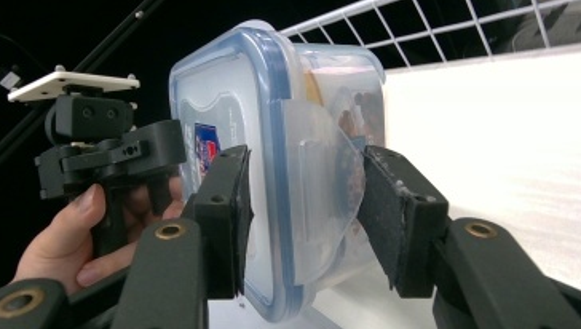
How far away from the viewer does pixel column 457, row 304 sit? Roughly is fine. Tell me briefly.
The depth is 0.07 metres.
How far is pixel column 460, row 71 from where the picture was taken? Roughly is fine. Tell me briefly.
About 0.20 metres from the camera.
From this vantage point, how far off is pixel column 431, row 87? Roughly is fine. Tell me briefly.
0.21 metres, roughly.
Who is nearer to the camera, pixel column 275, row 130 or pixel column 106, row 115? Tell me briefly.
Pixel column 275, row 130, it seems.
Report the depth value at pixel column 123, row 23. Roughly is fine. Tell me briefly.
The camera is 1.04 metres from pixel column 123, row 23.
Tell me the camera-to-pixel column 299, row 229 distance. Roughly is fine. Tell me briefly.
Pixel column 299, row 229 sits about 0.10 metres away.
